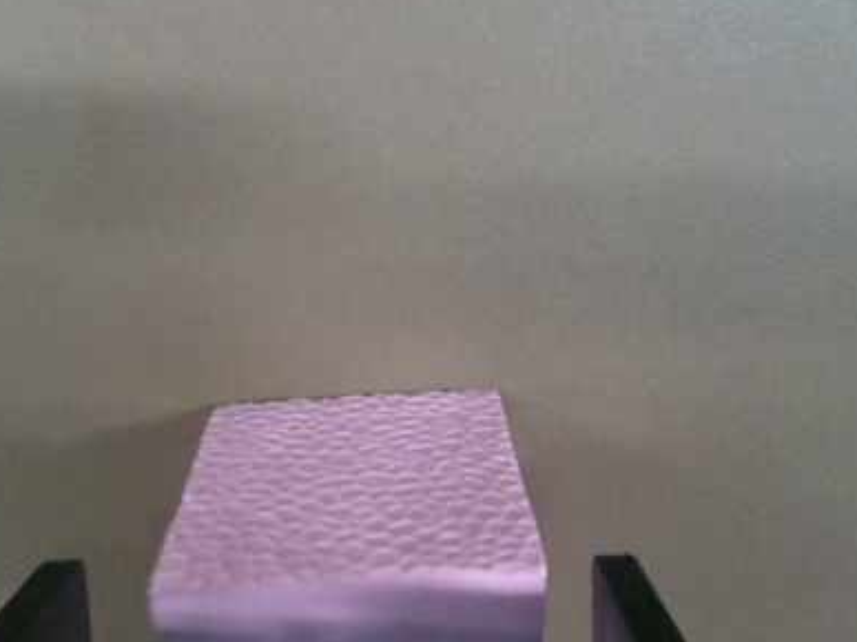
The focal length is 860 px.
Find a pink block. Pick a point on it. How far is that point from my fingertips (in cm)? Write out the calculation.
Where the fingertips would meet: pixel (343, 570), depth ~ 16.4 cm
Pink block: pixel (346, 596), depth ~ 12.5 cm
Forward = object depth - fingertip depth = 12.5 - 16.4 = -3.9 cm
Right of the fingertips ~ 0.3 cm
Down from the fingertips ~ -1.0 cm
Straight-line distance = sqrt(forward**2 + right**2 + down**2) = sqrt((-3.9)**2 + 0.3**2 + (-1.0)**2) = 4.0 cm
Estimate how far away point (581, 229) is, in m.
0.171
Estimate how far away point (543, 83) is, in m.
0.162
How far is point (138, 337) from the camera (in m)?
0.177
